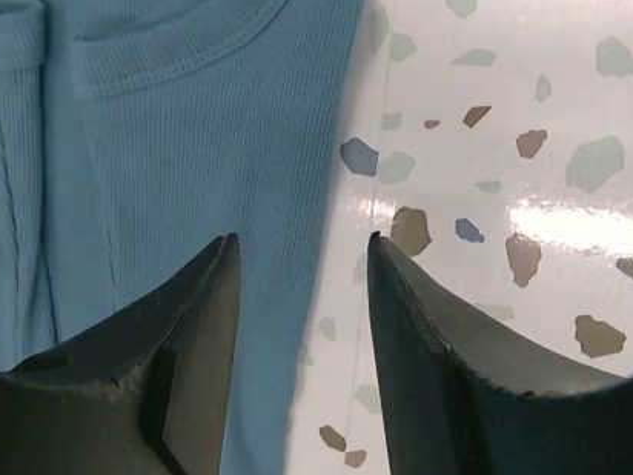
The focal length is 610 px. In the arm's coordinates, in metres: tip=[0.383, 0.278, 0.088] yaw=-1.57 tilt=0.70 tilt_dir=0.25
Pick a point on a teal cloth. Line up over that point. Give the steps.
Teal cloth: pixel (111, 108)
Spot straight below the gripper: (345, 187)
Error right in the image ≈ -0.084 m
Error up in the image ≈ 0.028 m
Image right, in the arm's axes = (cos(yaw), sin(yaw)) = (cos(-1.57), sin(-1.57)) = (0.001, -1.000)
Image up, in the arm's axes = (-sin(yaw), cos(yaw)) = (1.000, 0.001)
Move = error right × image right + error up × image up = -0.084 × (0.001, -1.000) + 0.028 × (1.000, 0.001) = (0.028, 0.084) m
Target = tip + move = (0.383, 0.278) + (0.028, 0.084) = (0.411, 0.362) m
Distance to move = √(0.028² + 0.084²) = 0.089 m
Lined up before moving (within 0.02 m)? 0.089 ≥ 0.02, so no
